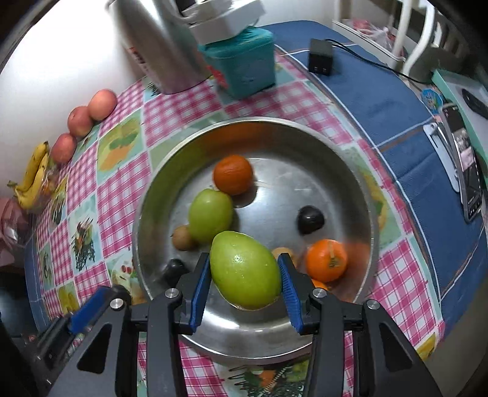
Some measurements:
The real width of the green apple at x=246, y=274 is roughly 37 mm.
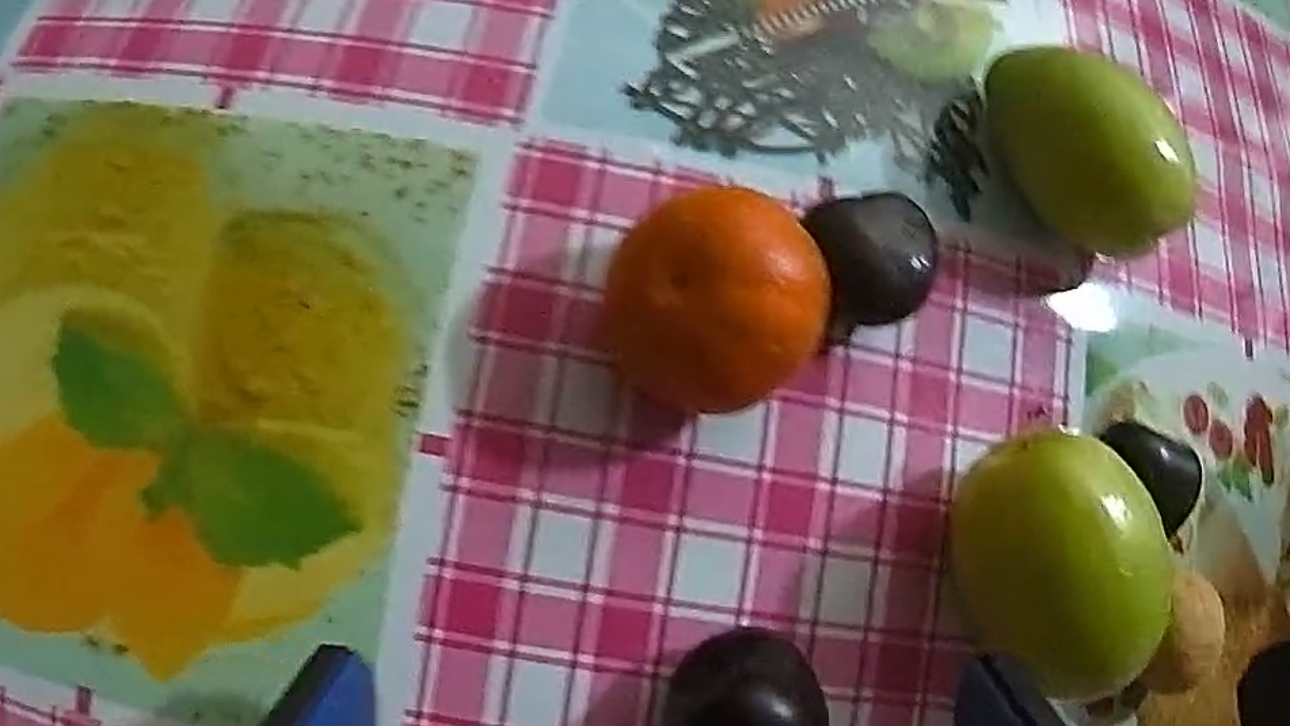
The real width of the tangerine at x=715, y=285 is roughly 37 mm.
